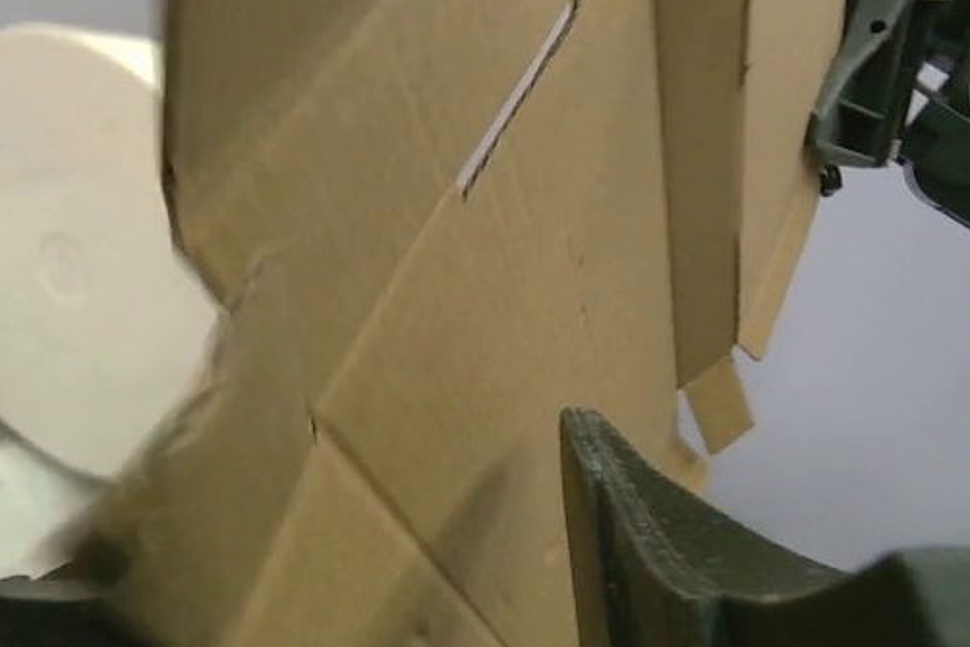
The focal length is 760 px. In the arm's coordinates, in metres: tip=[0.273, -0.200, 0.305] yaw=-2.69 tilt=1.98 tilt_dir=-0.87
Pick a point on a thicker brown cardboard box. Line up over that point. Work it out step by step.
Thicker brown cardboard box: pixel (335, 601)
Where the gripper would land: (463, 424)
Offset right in the image ≈ -0.013 m
Offset up in the image ≈ -0.040 m
Image right, in the arm's axes = (cos(yaw), sin(yaw)) = (cos(-2.69), sin(-2.69)) = (-0.900, -0.436)
Image up, in the arm's axes = (-sin(yaw), cos(yaw)) = (0.436, -0.900)
Move = offset right × image right + offset up × image up = -0.013 × (-0.900, -0.436) + (-0.040) × (0.436, -0.900) = (-0.006, 0.042) m
New position = tip + move = (0.273, -0.200) + (-0.006, 0.042) = (0.267, -0.158) m
Length of the move = √((-0.006)² + 0.042²) = 0.042 m
Lined up before the move (within 0.02 m)? 0.042 ≥ 0.02, so no
